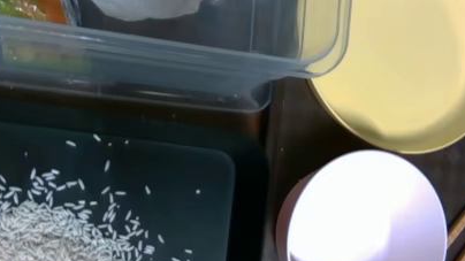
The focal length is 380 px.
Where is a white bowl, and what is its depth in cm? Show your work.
Position in the image: (366, 222)
Opposite edges: (286, 245), (446, 225)
Apparent size = sqrt((446 - 286)^2 + (245 - 225)^2) = 161 px
Physical size ≈ 11.0 cm
Distance = focal length * physical size / apparent size = 380 * 11.0 / 161 = 26.0 cm
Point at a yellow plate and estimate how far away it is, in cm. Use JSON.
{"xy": [406, 92], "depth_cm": 30.3}
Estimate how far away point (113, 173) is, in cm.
25.0
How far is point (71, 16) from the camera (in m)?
0.218
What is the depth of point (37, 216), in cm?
23.7
